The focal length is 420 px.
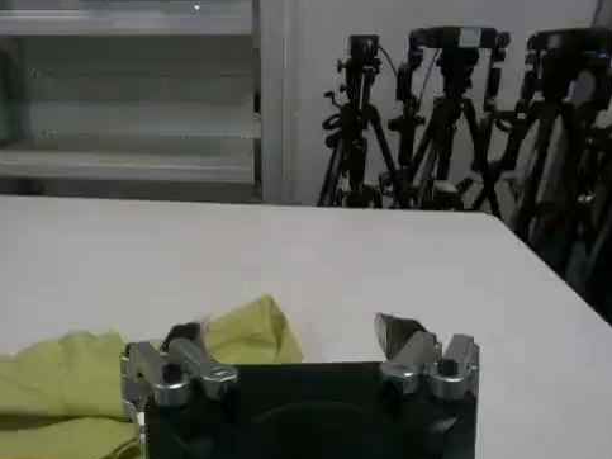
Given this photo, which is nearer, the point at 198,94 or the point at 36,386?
the point at 36,386

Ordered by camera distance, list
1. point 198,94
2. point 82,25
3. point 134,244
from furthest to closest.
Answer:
1. point 198,94
2. point 82,25
3. point 134,244

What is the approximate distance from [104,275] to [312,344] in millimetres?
248

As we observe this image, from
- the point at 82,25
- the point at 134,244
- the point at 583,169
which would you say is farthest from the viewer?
the point at 583,169

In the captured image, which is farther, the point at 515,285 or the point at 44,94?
the point at 44,94

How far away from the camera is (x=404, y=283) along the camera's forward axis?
0.450 meters

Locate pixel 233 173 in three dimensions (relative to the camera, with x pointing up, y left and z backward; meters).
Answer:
(0.147, 0.191, -1.095)

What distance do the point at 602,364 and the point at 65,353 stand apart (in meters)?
0.422

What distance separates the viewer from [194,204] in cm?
66.4

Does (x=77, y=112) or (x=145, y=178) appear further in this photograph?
(x=77, y=112)

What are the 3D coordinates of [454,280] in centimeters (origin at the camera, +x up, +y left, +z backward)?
(-5.5, -15.8, -45.6)

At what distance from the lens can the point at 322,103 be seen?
1.550 meters

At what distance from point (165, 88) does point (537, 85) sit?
46.36 inches

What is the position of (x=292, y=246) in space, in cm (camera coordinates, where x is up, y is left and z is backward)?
(-2.1, 1.8, -52.4)

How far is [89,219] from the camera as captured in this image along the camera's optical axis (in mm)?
591

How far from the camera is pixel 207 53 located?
4.457 ft

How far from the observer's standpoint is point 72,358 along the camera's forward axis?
0.308 metres

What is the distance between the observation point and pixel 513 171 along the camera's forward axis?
1.364 meters

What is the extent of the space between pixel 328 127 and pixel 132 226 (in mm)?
884

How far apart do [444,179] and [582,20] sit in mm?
800

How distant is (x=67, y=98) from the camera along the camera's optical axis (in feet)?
4.690

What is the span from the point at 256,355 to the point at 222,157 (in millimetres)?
996

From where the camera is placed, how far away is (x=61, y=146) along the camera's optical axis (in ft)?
4.369
